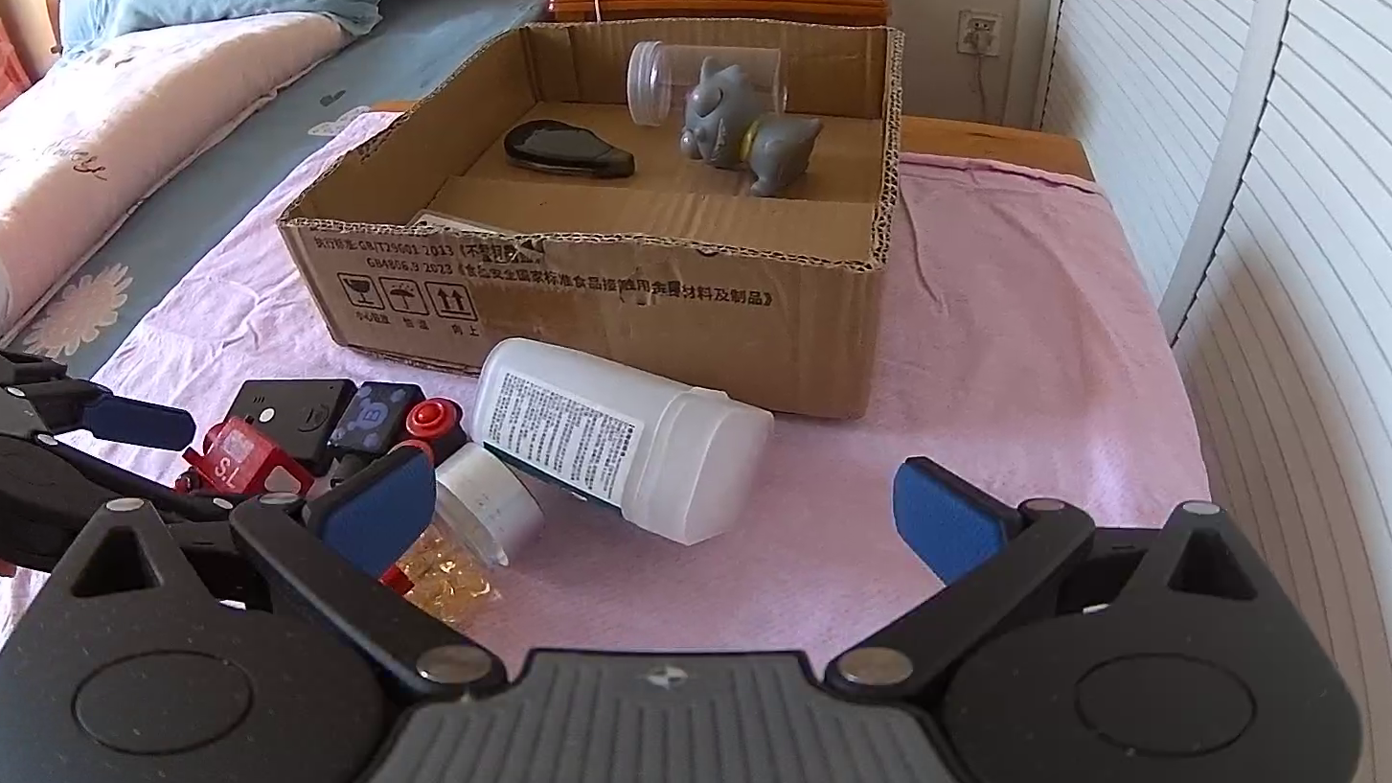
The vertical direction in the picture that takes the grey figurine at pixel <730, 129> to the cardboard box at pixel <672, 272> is down.
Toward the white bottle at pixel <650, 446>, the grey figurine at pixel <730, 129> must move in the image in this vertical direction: down.
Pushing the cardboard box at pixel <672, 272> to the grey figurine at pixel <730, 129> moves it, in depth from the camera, farther
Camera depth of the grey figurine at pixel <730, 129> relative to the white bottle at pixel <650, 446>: farther.
